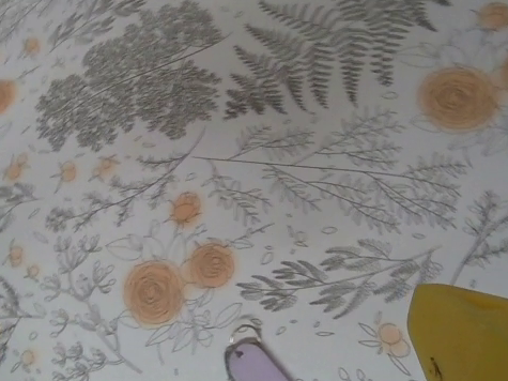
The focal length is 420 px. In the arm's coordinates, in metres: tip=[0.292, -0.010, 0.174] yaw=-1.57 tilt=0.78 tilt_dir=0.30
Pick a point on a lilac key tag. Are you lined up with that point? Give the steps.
Lilac key tag: pixel (264, 375)
Spot straight below the gripper: (277, 288)
Offset right in the image ≈ -0.010 m
Offset up in the image ≈ -0.046 m
Image right, in the arm's axes = (cos(yaw), sin(yaw)) = (cos(-1.57), sin(-1.57)) = (0.001, -1.000)
Image up, in the arm's axes = (-sin(yaw), cos(yaw)) = (1.000, 0.001)
Move = offset right × image right + offset up × image up = -0.010 × (0.001, -1.000) + (-0.046) × (1.000, 0.001) = (-0.046, 0.010) m
New position = tip + move = (0.292, -0.010) + (-0.046, 0.010) = (0.246, 0.000) m
Length of the move = √((-0.046)² + 0.010²) = 0.047 m
Lined up (within 0.02 m)? 0.047 ≥ 0.02, so no
